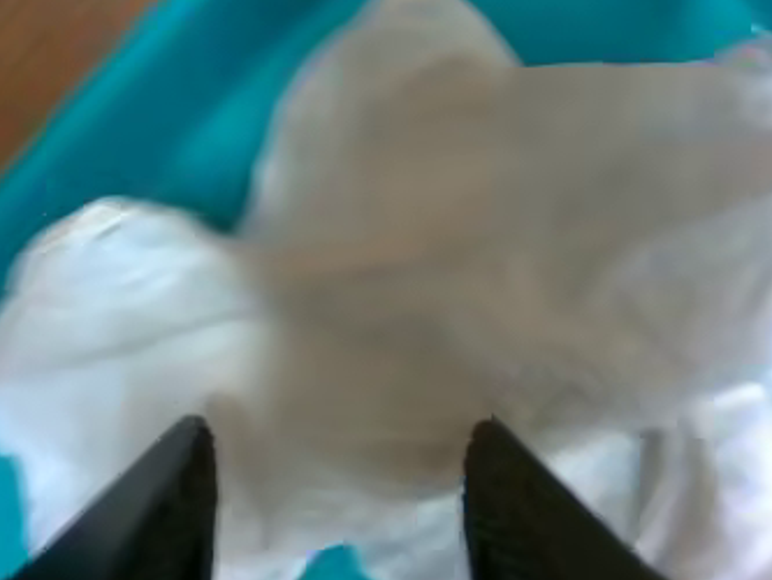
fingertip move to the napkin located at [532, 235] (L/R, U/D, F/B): 2.6 centimetres right, then 2.3 centimetres up, then 1.8 centimetres forward
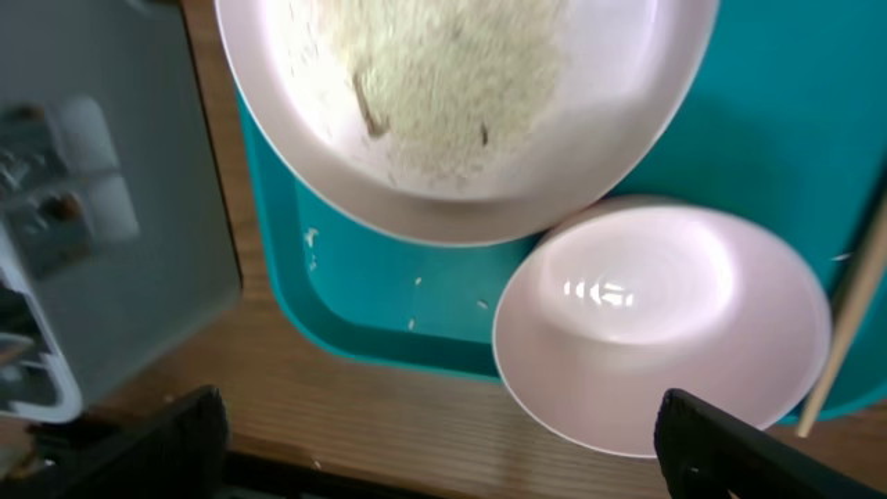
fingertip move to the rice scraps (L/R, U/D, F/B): 0.2 centimetres right, then 6.1 centimetres up, then 13.1 centimetres forward
